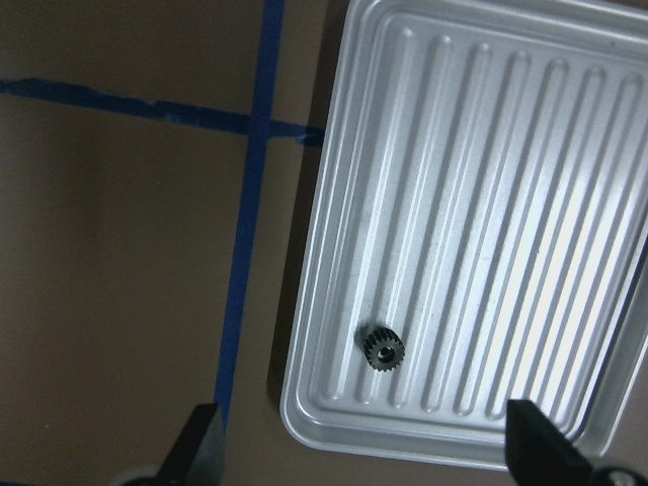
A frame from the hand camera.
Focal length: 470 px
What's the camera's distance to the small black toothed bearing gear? about 0.253 m
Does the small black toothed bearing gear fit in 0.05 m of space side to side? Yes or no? yes
